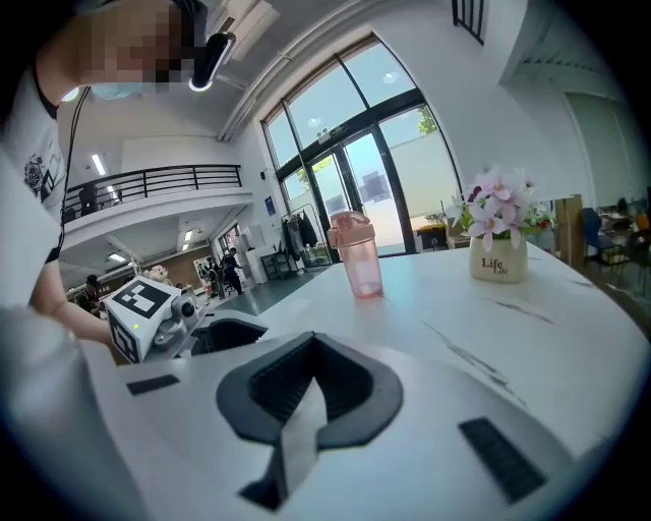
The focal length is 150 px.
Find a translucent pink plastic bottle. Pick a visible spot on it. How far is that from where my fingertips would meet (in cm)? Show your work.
Where the fingertips would meet: at (307, 332), depth ~ 10.7 cm
Translucent pink plastic bottle: at (351, 234), depth ~ 27.0 cm
Forward = object depth - fingertip depth = 27.0 - 10.7 = 16.3 cm
Right of the fingertips ~ 6.8 cm
Down from the fingertips ~ -10.0 cm
Distance = sqrt(forward**2 + right**2 + down**2) = sqrt(16.3**2 + 6.8**2 + (-10.0)**2) = 20.3 cm
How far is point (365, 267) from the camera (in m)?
0.28
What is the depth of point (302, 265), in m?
3.86
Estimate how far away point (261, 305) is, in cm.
254.2
